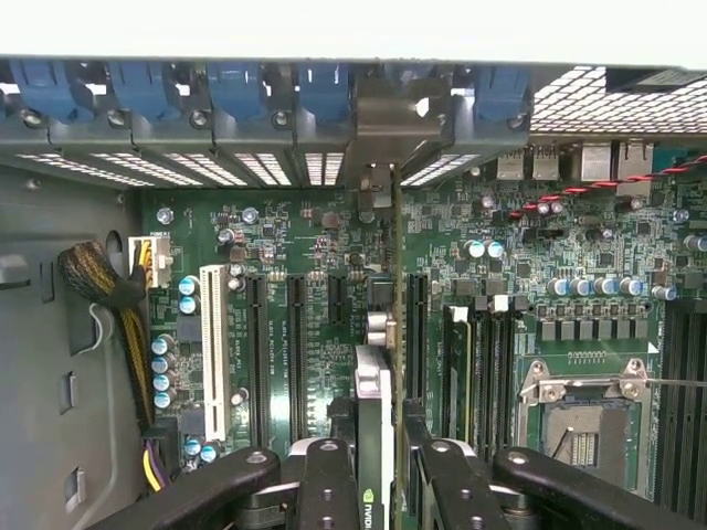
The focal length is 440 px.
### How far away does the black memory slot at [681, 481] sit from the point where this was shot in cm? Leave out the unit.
24.6

